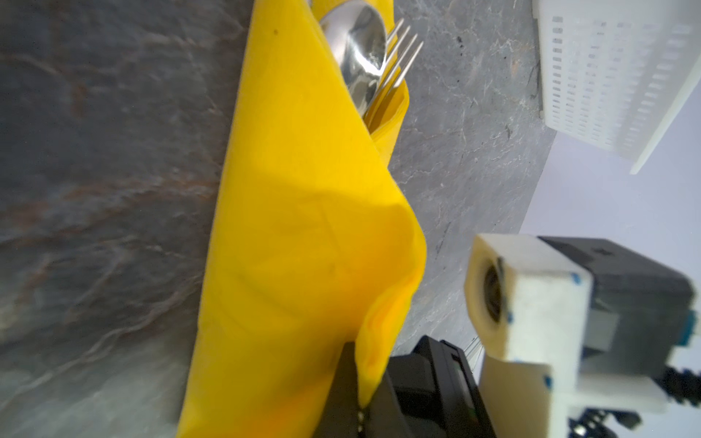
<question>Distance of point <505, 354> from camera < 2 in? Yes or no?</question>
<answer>No.</answer>
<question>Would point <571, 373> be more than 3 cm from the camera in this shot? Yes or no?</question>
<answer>Yes.</answer>
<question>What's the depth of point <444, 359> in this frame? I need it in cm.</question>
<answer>12.7 cm, roughly.</answer>
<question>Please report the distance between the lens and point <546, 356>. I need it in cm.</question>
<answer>Estimated at 6.7 cm.</answer>
